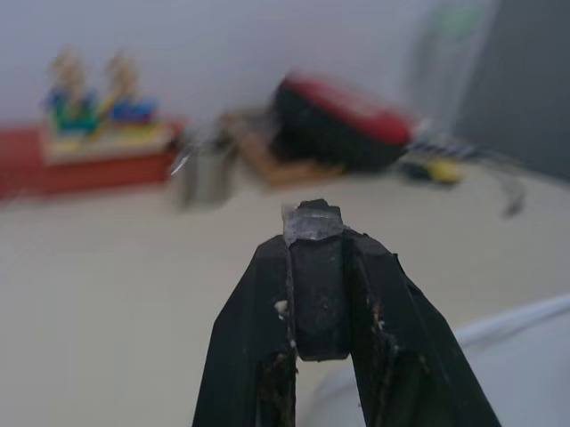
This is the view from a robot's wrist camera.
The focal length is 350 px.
Could you estimate how far the spot at [85, 156] is from the camera?
392 millimetres
what is distance of the spot at [382, 399] to the camera
64 millimetres
Work out how far the spot at [321, 260] is from the camera's viewpoint.
82 millimetres
Need depth of the spot at [511, 181] from the camera.
568 millimetres
